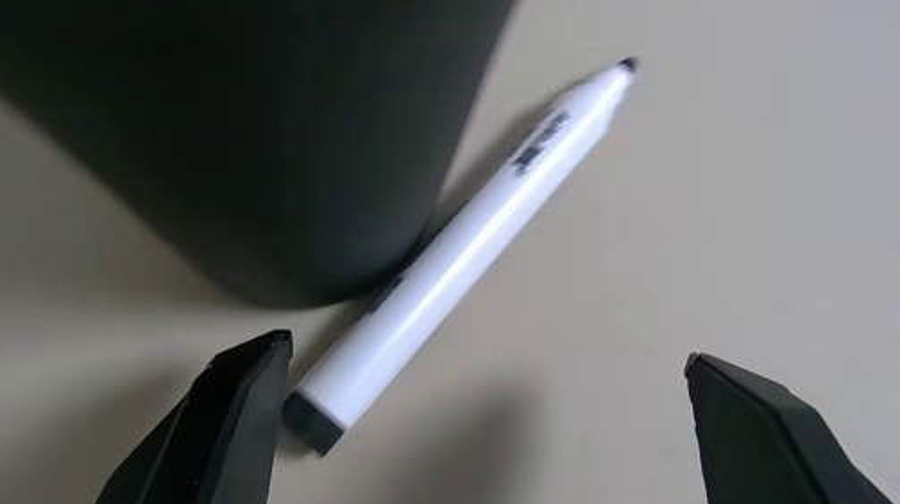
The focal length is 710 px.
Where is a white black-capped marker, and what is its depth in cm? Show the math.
Position in the image: (455, 258)
Edge pixels: (294, 439), (634, 59)
Size in pixels = √((634 - 294)² + (439 - 59)²) = 510 px
Physical size ≈ 12.2 cm
Distance = focal length × physical size / size in pixels = 710 × 12.2 / 510 = 17.0 cm
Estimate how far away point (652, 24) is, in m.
0.18
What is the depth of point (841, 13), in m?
0.18
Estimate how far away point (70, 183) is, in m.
0.17
